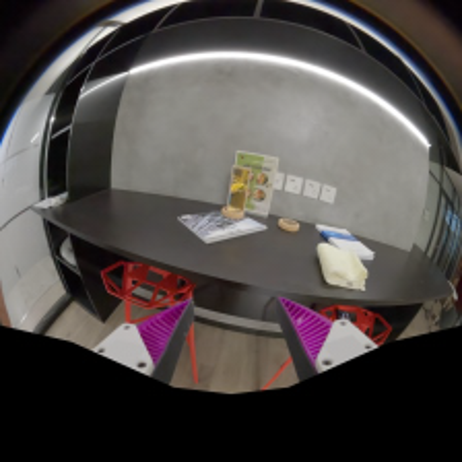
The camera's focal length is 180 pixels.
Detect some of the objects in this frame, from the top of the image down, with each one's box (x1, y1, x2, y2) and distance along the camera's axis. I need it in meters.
1. green and white sign: [235, 151, 278, 217]; 0.839 m
2. white wall socket: [272, 171, 285, 190]; 0.896 m
3. white wall socket: [285, 175, 303, 194]; 0.889 m
4. white wall socket: [303, 179, 320, 198]; 0.878 m
5. white wall socket: [320, 184, 336, 204]; 0.867 m
6. round wooden coaster: [221, 206, 245, 219]; 0.783 m
7. magazine: [177, 210, 266, 243]; 0.673 m
8. round wooden coaster: [278, 219, 299, 233]; 0.781 m
9. blue and white book: [316, 225, 375, 260]; 0.756 m
10. cream cloth: [318, 243, 367, 291]; 0.480 m
11. red metal chair: [320, 305, 392, 344]; 0.667 m

